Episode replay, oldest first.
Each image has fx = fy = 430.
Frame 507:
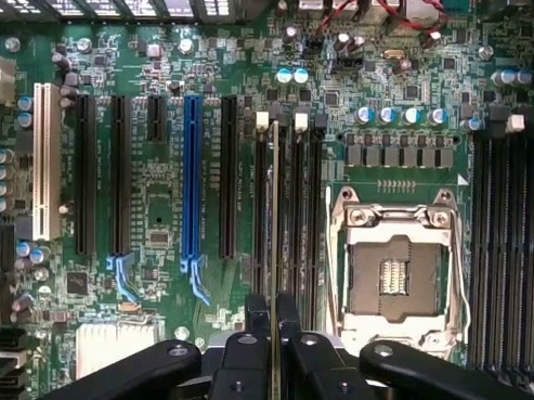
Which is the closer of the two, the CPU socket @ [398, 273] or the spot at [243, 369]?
The spot at [243, 369].
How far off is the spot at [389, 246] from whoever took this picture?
0.247 m.
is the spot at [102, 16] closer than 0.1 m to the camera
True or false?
False.
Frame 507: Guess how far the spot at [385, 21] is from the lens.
0.240 m.
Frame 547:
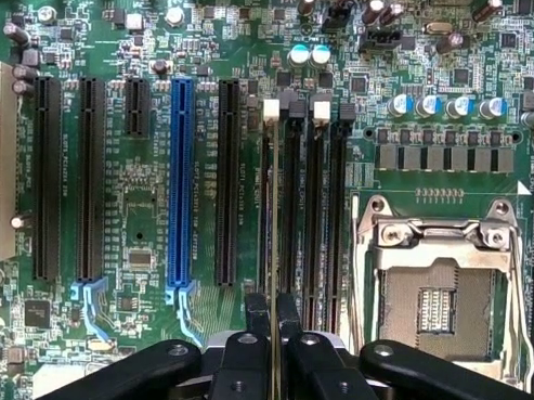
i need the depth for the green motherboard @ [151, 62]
0.187 m.
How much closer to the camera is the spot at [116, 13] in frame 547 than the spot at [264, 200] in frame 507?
0.058 m.
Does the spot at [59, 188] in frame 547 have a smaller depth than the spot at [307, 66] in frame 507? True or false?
True.
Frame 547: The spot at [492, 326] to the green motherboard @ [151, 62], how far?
0.195 m.
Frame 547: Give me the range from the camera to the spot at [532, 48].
0.197 m.
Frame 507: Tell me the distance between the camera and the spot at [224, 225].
0.237 m.
